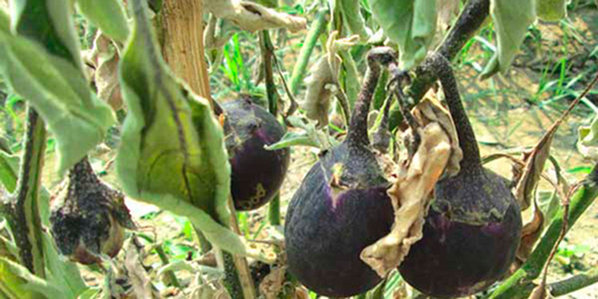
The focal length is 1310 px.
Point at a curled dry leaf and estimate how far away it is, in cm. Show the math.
Location: (415, 185)
Opposite edges: (381, 275), (444, 110)
Span in pixels = sqrt((444 - 381)^2 + (275 - 110)^2) = 177 px
True span ≈ 10.4 cm
Depth = focal length * true span / span in pixels = 1310 * 10.4 / 177 = 77.0 cm
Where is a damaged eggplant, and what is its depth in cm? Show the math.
Location: (252, 153)
Opposite edges: (246, 96), (259, 206)
Span in pixels = sqrt((259 - 246)^2 + (206 - 96)^2) = 111 px
True span ≈ 8.1 cm
Depth = focal length * true span / span in pixels = 1310 * 8.1 / 111 = 95.6 cm
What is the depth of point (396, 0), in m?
0.688
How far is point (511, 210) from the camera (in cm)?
80.8
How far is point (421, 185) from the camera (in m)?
0.764
